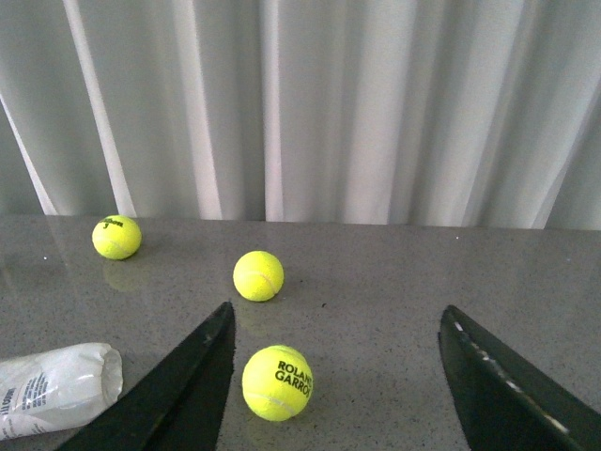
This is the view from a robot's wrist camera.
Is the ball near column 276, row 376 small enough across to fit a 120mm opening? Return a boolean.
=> True
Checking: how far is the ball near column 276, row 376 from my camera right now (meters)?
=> 0.332
